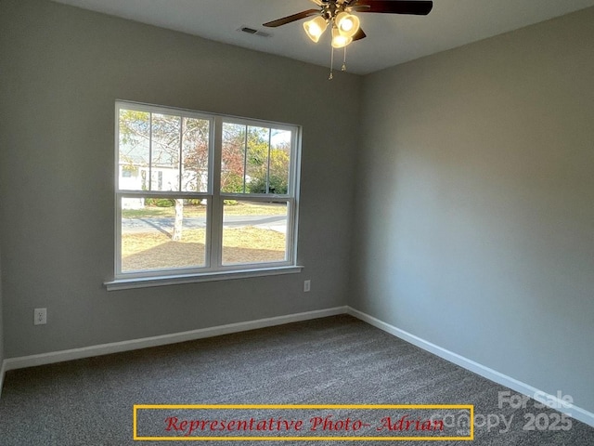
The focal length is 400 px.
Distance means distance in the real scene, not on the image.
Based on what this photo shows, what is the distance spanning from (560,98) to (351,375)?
237 centimetres

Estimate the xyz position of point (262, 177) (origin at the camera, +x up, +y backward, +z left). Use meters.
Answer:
(0.43, -3.81, 0.33)

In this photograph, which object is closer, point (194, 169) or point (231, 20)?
point (231, 20)

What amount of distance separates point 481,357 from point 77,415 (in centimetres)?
280

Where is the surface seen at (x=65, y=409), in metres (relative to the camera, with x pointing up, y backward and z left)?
(-1.10, -2.36, 1.36)

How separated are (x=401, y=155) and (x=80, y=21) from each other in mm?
2796

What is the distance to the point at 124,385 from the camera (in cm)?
268

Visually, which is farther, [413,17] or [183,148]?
[183,148]

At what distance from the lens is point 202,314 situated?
140 inches

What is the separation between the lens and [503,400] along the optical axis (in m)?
2.72

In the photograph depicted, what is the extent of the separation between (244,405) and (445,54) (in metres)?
3.10

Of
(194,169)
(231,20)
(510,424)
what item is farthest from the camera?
(194,169)

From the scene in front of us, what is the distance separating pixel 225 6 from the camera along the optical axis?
2701mm

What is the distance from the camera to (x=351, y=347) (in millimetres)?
3482

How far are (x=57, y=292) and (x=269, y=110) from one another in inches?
90.0

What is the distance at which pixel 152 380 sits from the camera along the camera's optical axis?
2760mm

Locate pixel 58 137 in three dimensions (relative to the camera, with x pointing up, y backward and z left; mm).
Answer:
(605, -2824, 1678)

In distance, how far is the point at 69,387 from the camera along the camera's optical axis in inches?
102

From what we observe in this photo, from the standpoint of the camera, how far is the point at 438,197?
11.3ft

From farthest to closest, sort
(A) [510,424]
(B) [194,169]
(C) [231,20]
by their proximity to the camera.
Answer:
(B) [194,169] → (C) [231,20] → (A) [510,424]

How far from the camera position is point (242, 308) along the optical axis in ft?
12.3

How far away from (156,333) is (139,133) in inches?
64.6
